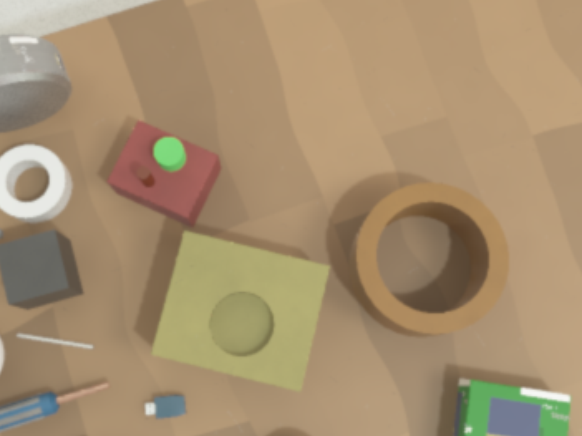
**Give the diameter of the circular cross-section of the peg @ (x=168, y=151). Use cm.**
2

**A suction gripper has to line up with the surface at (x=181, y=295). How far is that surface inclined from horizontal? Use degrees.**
0

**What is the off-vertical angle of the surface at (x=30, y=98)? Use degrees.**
0

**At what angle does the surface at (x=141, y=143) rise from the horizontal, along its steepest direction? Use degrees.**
0

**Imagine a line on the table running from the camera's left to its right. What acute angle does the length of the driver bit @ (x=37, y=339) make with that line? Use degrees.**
9

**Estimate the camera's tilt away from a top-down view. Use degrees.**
12

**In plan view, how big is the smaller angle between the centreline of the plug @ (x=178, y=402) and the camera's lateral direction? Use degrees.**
7

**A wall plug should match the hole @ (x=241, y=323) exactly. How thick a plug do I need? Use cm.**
4

